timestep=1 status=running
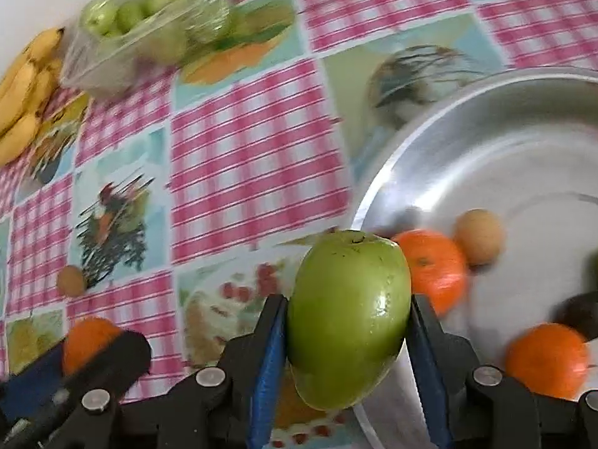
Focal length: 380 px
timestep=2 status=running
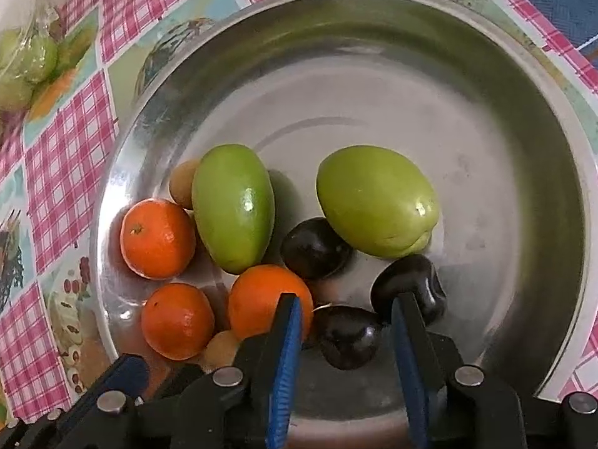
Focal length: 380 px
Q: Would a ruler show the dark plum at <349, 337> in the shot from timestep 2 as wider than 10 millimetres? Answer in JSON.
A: {"value": true}
